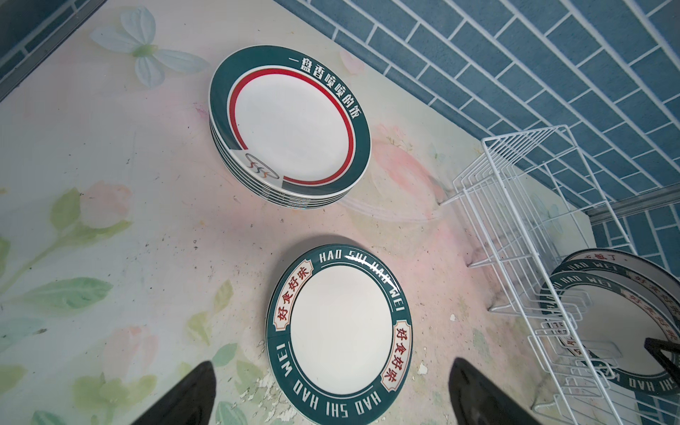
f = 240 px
> Horizontal alignment with the top plate located at (287, 114) requires moving which way, left or right?
left
> Camera-to-top plate located at (287, 114) range (centimeters)? Just the number.
31.4
> From what the wrist cam shows, up or down to be dead-on the top plate located at (287, 114)?
up
